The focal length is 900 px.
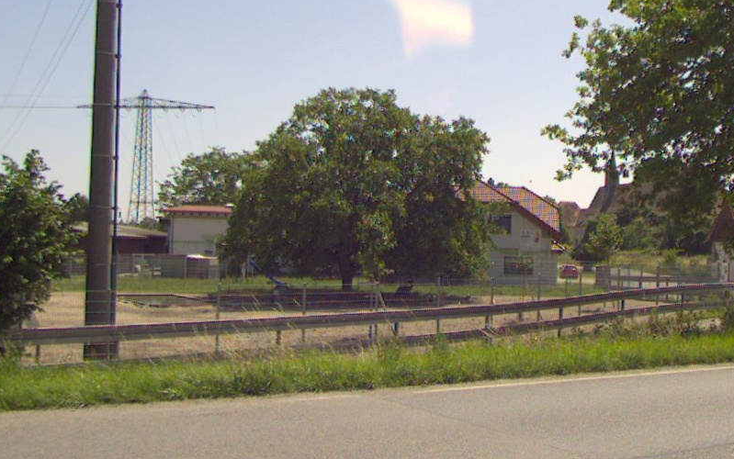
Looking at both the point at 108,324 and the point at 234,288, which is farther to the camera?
the point at 234,288

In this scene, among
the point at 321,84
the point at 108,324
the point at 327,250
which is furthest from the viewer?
the point at 321,84

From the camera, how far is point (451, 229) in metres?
46.0

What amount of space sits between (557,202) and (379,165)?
27.9 metres

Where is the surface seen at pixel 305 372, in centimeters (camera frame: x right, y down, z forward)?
(-66, 150, 987)

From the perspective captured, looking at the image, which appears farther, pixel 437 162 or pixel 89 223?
pixel 437 162

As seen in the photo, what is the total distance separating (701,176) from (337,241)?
26296mm

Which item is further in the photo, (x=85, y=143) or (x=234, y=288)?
(x=234, y=288)

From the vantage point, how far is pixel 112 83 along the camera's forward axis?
19004mm

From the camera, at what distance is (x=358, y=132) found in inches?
1880

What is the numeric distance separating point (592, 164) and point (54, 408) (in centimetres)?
2076

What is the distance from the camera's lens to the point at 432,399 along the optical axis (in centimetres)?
910

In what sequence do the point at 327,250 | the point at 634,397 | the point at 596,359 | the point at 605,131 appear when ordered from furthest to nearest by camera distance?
the point at 327,250 > the point at 605,131 > the point at 596,359 > the point at 634,397

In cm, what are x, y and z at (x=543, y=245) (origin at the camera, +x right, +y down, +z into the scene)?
(1247, 107, 6324)

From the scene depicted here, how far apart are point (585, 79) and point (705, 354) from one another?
14340 millimetres

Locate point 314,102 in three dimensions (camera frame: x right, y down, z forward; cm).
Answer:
(-280, -660, 4903)

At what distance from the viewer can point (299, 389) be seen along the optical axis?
9565 mm

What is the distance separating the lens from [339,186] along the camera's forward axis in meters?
45.3

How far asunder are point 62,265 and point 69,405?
417 inches

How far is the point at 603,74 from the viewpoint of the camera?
25.5m

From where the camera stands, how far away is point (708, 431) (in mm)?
7772

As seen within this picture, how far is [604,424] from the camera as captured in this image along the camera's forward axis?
778 centimetres

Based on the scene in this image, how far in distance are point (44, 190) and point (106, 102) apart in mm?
2182
